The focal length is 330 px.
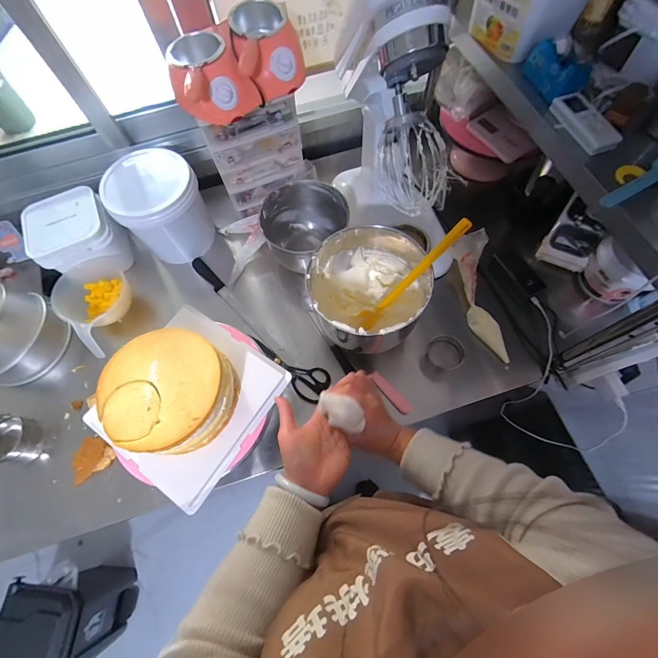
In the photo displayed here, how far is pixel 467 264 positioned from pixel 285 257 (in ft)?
1.370

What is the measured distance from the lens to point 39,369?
0.751 metres

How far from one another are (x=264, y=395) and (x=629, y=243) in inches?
23.98

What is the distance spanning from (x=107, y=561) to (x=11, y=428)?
83.4cm

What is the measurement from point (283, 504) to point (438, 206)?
2.540 feet

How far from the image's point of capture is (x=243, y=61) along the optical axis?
55.5cm

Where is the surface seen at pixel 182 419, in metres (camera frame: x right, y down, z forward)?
(-0.212, 0.131, 0.478)

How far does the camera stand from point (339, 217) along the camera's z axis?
0.808 metres

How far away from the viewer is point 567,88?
552mm

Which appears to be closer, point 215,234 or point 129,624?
point 215,234

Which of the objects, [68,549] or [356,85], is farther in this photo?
[68,549]

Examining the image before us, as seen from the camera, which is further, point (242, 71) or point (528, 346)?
point (528, 346)

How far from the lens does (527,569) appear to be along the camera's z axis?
260 millimetres

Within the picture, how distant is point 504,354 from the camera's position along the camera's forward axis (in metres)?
0.694

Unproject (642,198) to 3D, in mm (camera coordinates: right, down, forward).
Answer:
(453, -188, 477)

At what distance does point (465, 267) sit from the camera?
745mm

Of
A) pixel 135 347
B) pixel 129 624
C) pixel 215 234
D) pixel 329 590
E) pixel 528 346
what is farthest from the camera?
pixel 129 624

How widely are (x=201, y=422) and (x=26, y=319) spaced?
1.816 feet

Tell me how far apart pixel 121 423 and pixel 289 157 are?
643 millimetres

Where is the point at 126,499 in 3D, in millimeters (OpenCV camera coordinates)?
(-399, 336, 650)

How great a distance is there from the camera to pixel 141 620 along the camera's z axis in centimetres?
115.2

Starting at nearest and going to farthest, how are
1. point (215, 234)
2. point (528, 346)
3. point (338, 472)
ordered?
1. point (338, 472)
2. point (528, 346)
3. point (215, 234)

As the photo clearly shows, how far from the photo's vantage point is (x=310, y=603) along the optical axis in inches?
11.18
